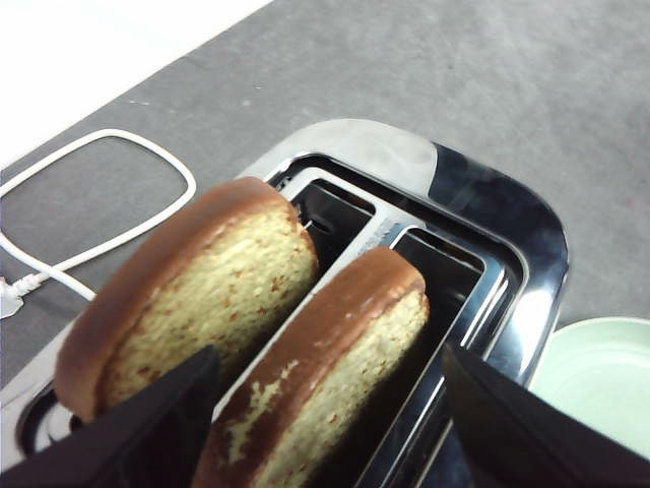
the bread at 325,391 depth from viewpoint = 0.126 m
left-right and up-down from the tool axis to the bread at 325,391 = Left 0.003 m, down 0.011 m
